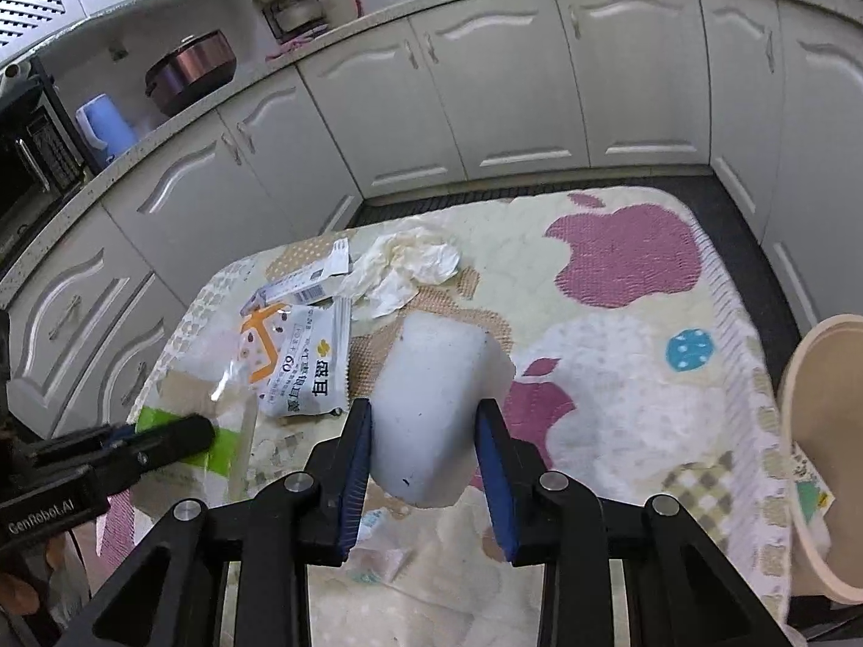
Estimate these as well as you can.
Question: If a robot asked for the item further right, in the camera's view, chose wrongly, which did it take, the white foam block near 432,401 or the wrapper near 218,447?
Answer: the wrapper

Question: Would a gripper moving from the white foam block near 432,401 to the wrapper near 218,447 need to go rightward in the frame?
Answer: no

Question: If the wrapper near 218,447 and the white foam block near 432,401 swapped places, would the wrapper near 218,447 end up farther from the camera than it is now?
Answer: no

